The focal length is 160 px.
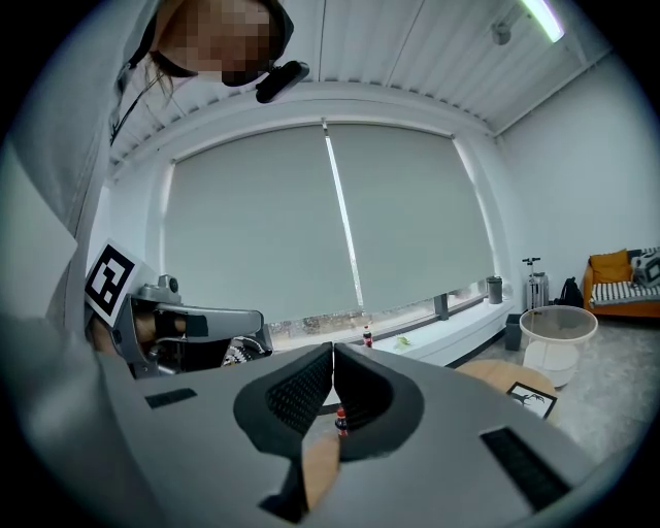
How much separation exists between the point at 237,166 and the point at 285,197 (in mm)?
659

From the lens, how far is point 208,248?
1.163m

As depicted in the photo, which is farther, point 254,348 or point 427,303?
point 427,303

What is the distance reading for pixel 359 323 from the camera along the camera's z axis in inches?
55.06

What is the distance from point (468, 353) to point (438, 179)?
1.875 meters

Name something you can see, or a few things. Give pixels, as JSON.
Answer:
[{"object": "white bin", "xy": [557, 339]}]

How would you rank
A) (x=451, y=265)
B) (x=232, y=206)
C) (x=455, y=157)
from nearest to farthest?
1. (x=232, y=206)
2. (x=451, y=265)
3. (x=455, y=157)

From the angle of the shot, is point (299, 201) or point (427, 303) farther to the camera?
point (427, 303)

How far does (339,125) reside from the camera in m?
1.381

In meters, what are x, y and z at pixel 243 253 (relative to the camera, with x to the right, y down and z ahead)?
(-0.769, -0.100, 1.191)

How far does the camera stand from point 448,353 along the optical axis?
3.536 ft

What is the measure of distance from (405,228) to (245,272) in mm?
1456

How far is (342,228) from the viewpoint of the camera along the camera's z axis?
1.283m

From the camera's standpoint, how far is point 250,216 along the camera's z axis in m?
1.218

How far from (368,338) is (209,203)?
1846mm

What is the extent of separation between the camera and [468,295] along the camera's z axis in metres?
1.675

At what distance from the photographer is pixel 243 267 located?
1.182 m

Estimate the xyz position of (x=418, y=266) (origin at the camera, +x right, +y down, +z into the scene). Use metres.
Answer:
(0.756, 0.014, 1.323)
